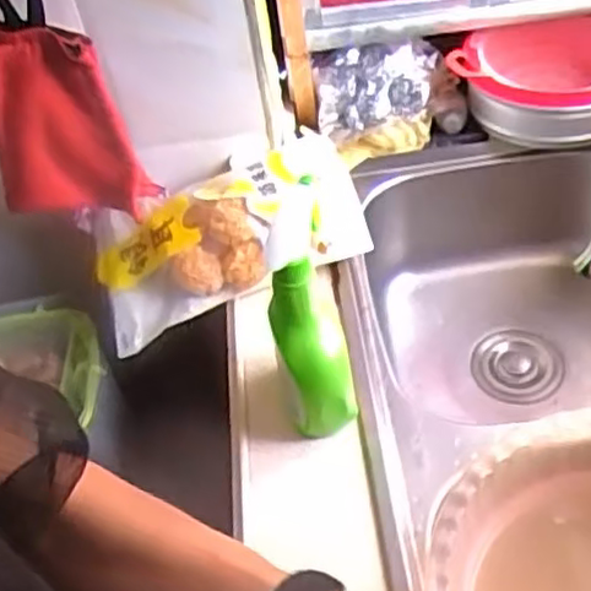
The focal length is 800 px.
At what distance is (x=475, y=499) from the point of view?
67.1 centimetres

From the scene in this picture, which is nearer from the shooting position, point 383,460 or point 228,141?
point 383,460

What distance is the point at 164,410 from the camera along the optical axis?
105.1cm

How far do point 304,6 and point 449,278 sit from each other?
40.6 cm

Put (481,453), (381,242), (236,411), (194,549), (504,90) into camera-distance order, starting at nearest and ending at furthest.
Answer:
(194,549), (481,453), (236,411), (504,90), (381,242)

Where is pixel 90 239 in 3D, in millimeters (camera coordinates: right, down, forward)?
(-244, -67, 966)

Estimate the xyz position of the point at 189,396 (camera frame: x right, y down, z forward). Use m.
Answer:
(-0.138, 0.132, 1.056)

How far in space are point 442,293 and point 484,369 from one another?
127 mm

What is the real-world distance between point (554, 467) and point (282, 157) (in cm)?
46.3

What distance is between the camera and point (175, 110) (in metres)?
0.909

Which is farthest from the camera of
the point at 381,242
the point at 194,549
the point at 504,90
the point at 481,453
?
the point at 381,242

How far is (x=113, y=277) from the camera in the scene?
89.7 cm

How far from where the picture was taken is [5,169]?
85.9 cm

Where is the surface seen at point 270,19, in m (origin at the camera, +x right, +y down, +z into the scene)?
(-0.027, -0.301, 0.873)

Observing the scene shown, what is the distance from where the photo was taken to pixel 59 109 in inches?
31.96

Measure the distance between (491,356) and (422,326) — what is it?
0.327ft

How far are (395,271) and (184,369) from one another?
1.016 feet

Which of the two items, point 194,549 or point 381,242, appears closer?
point 194,549

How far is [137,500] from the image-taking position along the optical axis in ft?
1.300

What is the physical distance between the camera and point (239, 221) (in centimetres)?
83.9

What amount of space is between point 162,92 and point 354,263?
28.4 centimetres

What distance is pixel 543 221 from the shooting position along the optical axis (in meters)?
1.051

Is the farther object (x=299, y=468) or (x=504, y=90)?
(x=504, y=90)
